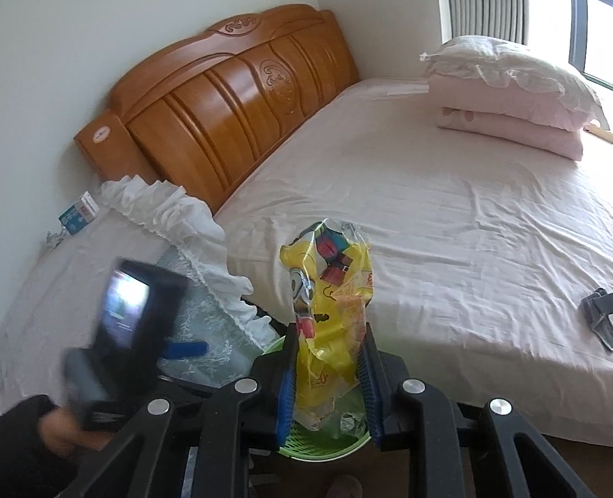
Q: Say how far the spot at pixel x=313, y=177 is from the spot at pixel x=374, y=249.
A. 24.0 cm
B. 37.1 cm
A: B.
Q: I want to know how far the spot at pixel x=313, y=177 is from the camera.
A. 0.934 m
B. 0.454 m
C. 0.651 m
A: A.
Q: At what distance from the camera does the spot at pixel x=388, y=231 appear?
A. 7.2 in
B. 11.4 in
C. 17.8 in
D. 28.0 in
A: D.
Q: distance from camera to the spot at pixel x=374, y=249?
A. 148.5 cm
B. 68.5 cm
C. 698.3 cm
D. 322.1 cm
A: B.
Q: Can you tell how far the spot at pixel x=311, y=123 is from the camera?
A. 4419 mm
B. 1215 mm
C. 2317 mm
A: B.
